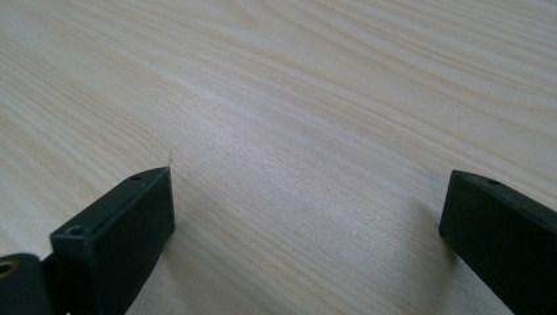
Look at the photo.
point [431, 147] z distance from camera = 0.112 m
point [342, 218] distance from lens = 0.099 m
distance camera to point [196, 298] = 0.088 m
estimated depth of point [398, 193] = 0.104 m
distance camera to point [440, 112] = 0.120 m
